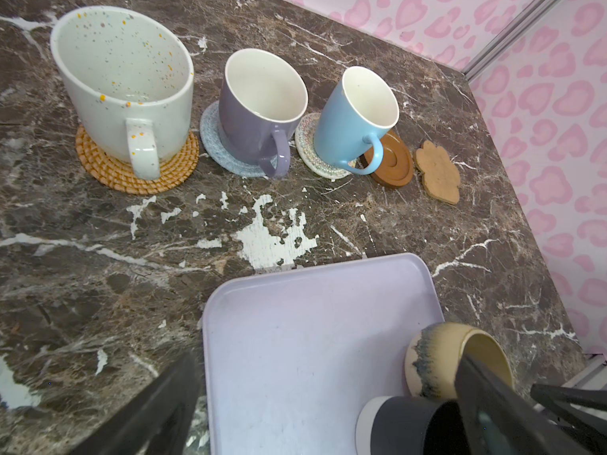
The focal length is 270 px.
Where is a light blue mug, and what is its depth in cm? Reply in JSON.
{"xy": [346, 120], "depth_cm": 30.5}
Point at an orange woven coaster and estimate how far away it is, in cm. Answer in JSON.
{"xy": [113, 172], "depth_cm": 25.8}
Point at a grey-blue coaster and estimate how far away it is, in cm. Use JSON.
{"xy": [219, 154], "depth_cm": 31.5}
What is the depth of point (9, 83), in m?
0.25
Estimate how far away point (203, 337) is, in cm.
23.6
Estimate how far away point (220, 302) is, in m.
0.26
